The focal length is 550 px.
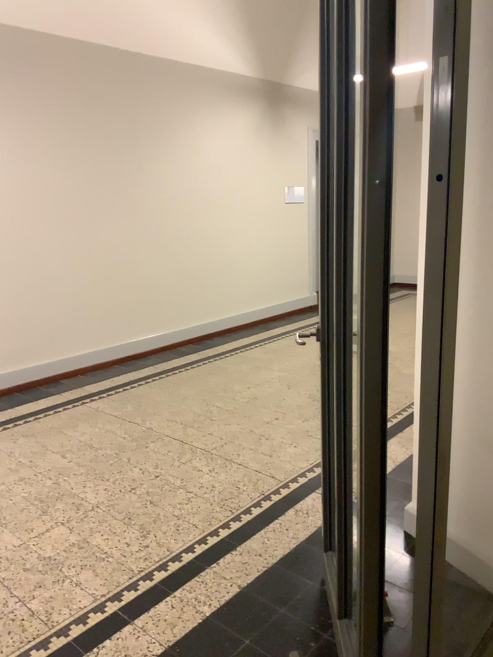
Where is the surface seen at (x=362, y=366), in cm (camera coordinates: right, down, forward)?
(27, 9, 127)

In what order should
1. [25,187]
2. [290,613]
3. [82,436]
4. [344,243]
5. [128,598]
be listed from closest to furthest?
[344,243] → [290,613] → [128,598] → [82,436] → [25,187]

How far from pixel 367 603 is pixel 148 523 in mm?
1562

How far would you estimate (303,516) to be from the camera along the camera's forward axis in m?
2.72

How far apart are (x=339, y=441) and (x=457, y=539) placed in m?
0.71

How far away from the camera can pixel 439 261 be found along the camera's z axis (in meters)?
1.13

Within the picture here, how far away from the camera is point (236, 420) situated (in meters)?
3.96

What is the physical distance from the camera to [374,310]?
48.6 inches

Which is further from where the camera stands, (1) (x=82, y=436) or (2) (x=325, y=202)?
(1) (x=82, y=436)

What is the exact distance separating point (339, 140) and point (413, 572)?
1.26 m

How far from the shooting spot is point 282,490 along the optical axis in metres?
2.99

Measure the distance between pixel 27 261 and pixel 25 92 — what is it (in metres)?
1.43

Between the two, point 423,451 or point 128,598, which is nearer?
point 423,451

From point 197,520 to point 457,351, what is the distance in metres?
1.91

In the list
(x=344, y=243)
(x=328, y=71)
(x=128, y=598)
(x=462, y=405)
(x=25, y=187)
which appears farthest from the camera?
(x=25, y=187)

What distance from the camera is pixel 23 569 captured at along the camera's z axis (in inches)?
93.2

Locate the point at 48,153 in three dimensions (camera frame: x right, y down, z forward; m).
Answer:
(-1.73, -1.53, 4.75)

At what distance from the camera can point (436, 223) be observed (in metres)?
1.12

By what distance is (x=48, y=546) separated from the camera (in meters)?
2.53

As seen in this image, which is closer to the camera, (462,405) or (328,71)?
(462,405)

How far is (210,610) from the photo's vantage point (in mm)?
2084

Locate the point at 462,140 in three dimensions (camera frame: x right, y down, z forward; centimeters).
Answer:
(43, -37, 108)

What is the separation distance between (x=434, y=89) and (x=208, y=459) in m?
2.69
